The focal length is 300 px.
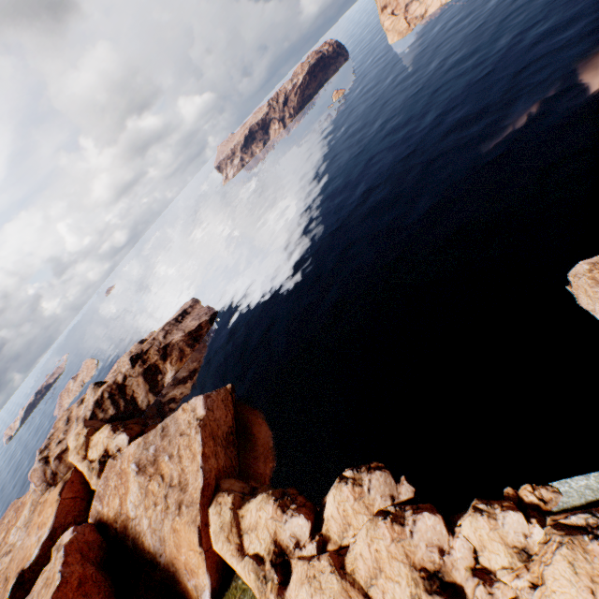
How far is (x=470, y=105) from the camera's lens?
54.1 meters

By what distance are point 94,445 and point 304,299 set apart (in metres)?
50.4

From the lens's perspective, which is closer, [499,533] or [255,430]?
[499,533]

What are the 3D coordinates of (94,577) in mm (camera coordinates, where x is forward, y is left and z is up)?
(36031, 24603, -33498)

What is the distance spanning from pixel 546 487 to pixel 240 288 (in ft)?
216

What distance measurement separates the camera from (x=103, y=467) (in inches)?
2112

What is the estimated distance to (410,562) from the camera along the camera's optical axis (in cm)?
2044

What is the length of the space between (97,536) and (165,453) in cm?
1650

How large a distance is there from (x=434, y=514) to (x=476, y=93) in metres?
67.0

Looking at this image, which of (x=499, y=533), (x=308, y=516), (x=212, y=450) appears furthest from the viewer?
(x=212, y=450)

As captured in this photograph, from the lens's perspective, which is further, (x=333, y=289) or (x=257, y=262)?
(x=257, y=262)

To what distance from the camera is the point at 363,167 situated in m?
68.9

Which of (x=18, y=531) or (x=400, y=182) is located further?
(x=18, y=531)

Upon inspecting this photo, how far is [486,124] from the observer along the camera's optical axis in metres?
47.8

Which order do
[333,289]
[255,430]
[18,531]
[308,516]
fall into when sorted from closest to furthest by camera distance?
[308,516], [255,430], [333,289], [18,531]

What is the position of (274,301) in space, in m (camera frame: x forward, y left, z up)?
(59.94, 4.96, -0.47)

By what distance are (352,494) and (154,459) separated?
29465 millimetres

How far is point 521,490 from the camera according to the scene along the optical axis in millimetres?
20766

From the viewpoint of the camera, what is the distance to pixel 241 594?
93.0ft

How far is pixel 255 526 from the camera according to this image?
28891 mm

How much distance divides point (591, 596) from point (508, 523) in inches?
200

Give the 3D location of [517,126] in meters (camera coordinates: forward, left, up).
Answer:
(42.66, -30.99, 24.59)

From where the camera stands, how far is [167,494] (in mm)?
37688
